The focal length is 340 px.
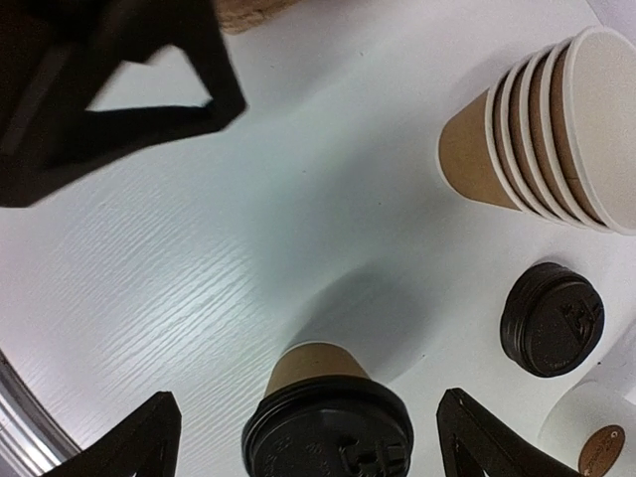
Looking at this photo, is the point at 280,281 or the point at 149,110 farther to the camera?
the point at 280,281

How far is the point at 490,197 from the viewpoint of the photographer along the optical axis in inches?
6.99

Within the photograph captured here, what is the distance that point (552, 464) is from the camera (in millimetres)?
48

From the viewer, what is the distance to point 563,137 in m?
0.094

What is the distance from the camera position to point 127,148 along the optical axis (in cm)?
8.2

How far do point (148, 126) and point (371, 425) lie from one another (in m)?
0.140

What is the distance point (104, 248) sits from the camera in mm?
219

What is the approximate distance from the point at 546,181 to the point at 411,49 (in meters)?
0.160

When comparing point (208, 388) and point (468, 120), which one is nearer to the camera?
point (468, 120)

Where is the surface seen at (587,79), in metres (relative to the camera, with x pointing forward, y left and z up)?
(0.087, -0.101, 0.058)

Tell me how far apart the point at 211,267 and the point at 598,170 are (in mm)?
223

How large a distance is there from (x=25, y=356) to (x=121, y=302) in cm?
13.2

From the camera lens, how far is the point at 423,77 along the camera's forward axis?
22.4 centimetres

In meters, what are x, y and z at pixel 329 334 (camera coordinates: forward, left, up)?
(0.237, -0.013, -0.068)

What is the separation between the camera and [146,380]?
0.756 feet

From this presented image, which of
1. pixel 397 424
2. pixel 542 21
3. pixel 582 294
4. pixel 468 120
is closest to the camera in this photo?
pixel 397 424

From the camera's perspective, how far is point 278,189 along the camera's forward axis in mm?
225
